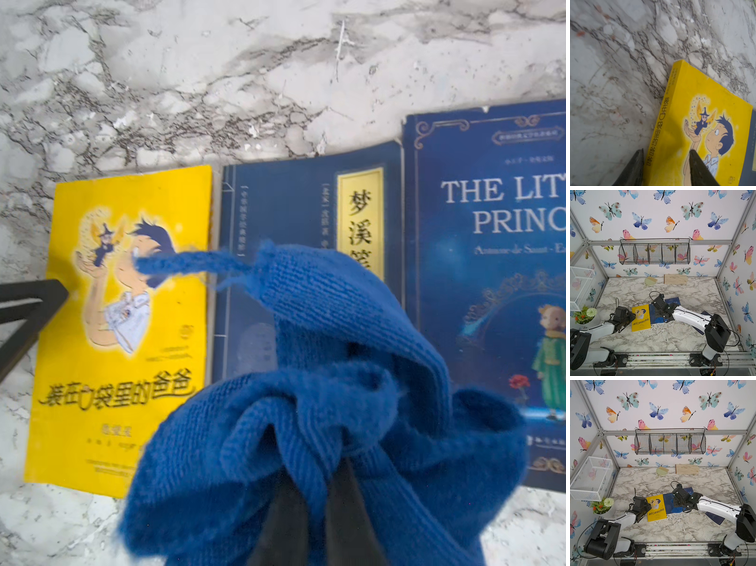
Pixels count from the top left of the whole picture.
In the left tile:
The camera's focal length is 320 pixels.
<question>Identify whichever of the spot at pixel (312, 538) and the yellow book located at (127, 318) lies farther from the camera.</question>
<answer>The yellow book located at (127, 318)</answer>
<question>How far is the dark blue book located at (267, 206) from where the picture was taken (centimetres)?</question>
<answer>22.6 cm</answer>
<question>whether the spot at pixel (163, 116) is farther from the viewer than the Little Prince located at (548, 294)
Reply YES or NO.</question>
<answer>YES</answer>
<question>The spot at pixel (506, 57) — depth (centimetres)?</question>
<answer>20.4 cm</answer>
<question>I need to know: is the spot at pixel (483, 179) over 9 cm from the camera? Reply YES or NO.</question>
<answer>YES</answer>
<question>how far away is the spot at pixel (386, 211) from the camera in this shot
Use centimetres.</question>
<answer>20.1 cm</answer>
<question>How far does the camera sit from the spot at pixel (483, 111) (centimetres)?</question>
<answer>19.1 cm</answer>
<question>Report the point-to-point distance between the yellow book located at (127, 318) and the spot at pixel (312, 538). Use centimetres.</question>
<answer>21.4 cm</answer>
